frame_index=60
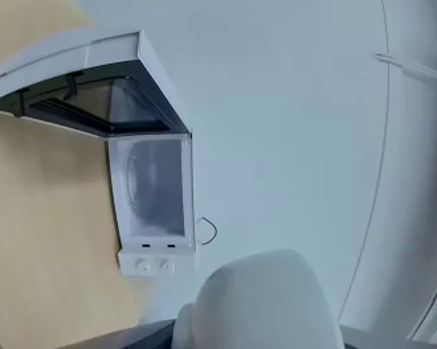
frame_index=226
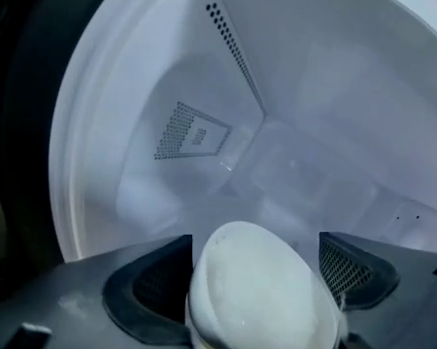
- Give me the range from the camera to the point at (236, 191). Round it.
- About 0.28m.
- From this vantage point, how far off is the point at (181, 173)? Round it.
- About 0.17m.
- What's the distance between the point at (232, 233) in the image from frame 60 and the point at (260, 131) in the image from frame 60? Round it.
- About 0.59m.
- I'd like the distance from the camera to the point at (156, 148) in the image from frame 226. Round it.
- About 0.13m.
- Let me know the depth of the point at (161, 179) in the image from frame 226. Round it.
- About 0.16m.
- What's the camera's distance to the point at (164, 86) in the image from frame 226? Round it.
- About 0.10m.
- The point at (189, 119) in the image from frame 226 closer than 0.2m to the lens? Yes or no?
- Yes.
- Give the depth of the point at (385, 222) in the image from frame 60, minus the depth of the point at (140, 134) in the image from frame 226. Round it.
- 1.02m.
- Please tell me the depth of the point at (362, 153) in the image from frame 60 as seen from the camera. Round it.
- About 1.06m.
